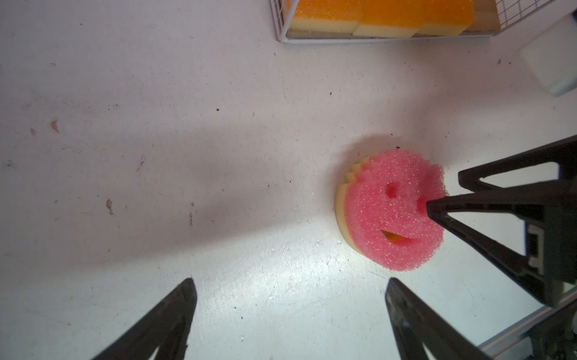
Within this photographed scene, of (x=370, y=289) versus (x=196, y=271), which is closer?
(x=196, y=271)

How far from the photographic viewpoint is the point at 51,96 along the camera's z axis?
0.469 feet

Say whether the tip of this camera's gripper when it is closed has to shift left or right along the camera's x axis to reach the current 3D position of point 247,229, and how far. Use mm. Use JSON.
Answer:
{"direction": "left", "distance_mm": 37}

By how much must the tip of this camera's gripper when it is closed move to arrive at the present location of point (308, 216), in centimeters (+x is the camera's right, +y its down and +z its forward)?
(1.8, -1.6, 9.7)

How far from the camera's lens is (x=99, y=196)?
148 millimetres

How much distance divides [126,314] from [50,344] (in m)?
0.045

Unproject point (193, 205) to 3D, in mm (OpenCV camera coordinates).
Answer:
(-79, 22, 165)

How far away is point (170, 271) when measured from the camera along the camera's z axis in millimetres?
158

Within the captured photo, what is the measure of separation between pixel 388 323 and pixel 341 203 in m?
0.134

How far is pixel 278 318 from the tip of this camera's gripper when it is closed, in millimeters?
109

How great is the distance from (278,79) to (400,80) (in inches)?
5.56

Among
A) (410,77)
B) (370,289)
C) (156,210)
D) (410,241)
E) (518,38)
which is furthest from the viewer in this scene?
(518,38)

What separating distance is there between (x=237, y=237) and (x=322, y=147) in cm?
11.1

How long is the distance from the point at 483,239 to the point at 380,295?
0.108 metres

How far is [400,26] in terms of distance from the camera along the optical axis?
7.62 inches

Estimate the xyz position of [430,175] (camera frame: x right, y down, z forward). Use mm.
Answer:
(129, -1, 186)

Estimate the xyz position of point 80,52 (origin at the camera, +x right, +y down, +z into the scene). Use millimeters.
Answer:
(-156, -86, 149)

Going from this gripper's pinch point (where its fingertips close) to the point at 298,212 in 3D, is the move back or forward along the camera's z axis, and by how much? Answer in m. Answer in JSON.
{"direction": "forward", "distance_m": 0.095}

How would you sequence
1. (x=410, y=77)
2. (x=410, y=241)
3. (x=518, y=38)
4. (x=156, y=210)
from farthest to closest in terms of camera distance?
1. (x=518, y=38)
2. (x=410, y=77)
3. (x=410, y=241)
4. (x=156, y=210)

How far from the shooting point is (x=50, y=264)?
13.9 centimetres

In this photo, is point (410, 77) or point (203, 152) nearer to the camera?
point (203, 152)

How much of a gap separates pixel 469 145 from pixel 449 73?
0.087 m

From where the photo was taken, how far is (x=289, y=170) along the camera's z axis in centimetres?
18.8

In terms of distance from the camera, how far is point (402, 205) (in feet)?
0.581

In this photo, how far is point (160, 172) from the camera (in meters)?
0.159

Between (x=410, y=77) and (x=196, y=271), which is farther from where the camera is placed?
(x=410, y=77)

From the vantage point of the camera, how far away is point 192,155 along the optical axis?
16.6cm
